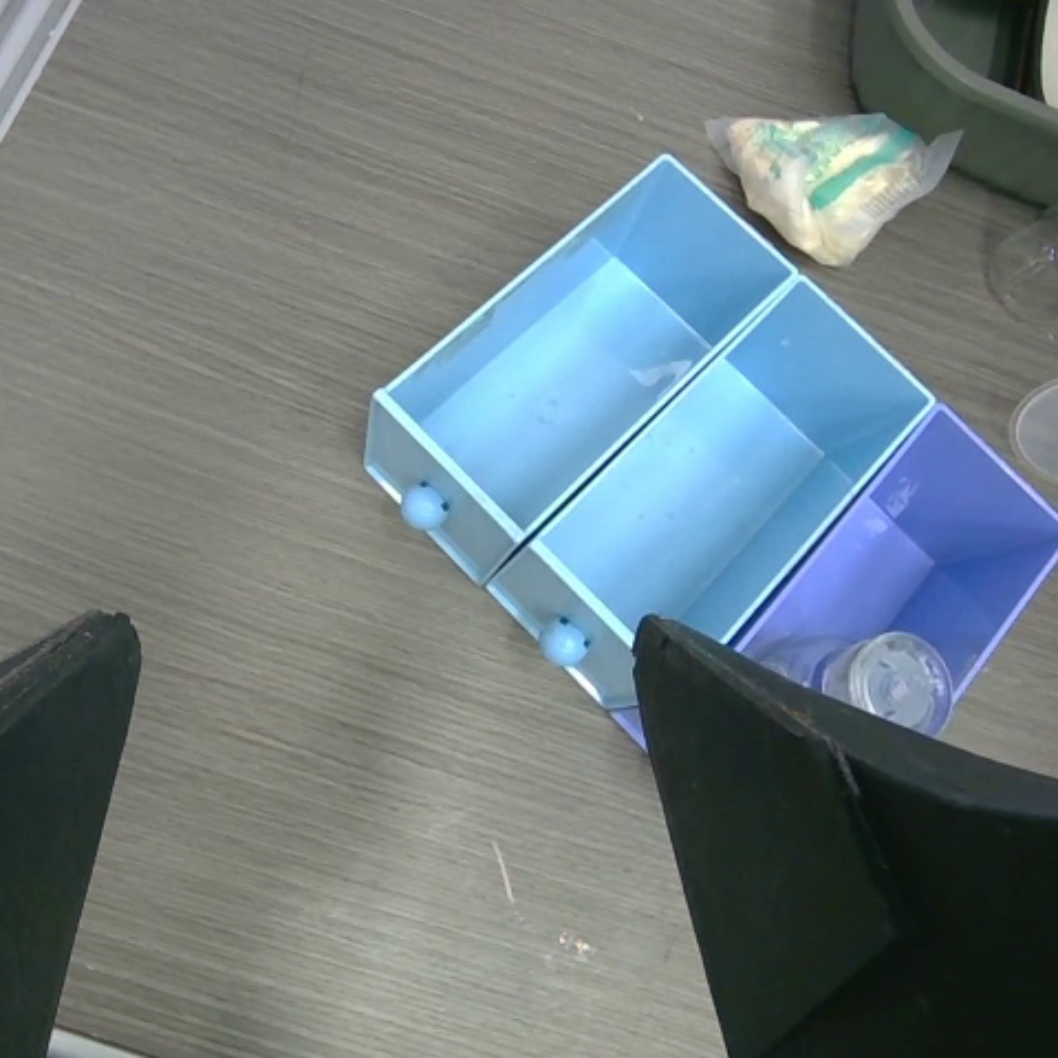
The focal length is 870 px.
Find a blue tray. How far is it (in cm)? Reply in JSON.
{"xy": [516, 408], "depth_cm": 38.8}
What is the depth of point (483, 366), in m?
0.39
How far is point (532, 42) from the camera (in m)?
0.45
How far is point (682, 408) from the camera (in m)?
0.40
